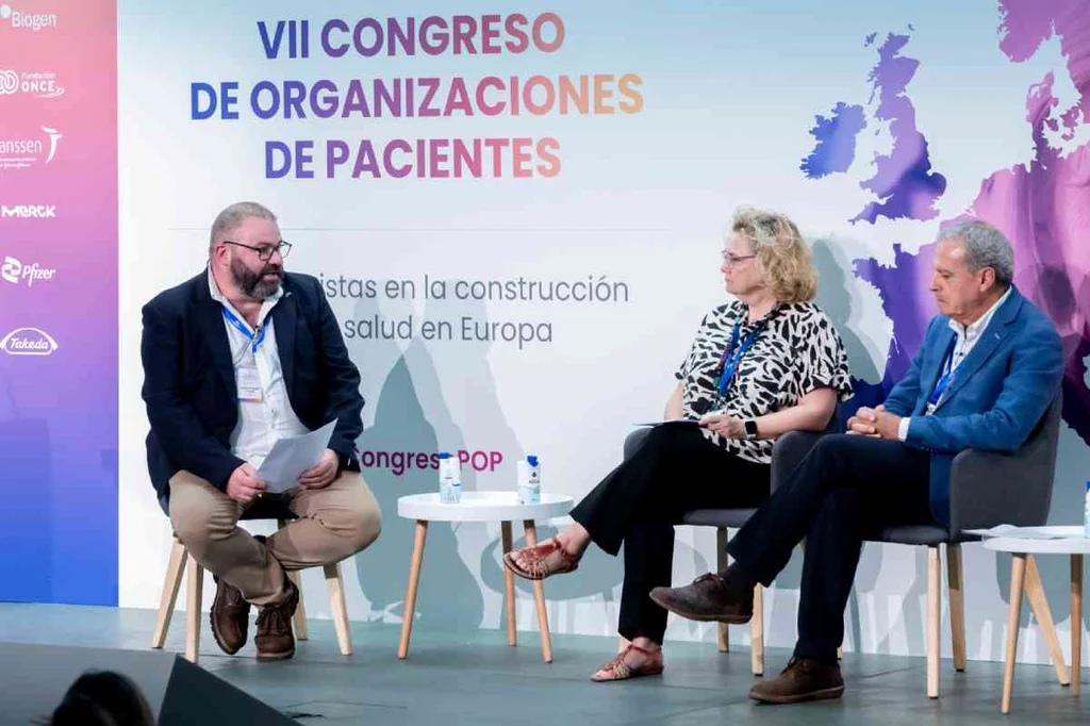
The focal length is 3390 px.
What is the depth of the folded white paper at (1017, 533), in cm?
929.9
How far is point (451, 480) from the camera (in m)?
10.931
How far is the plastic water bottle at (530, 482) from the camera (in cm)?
1085.6
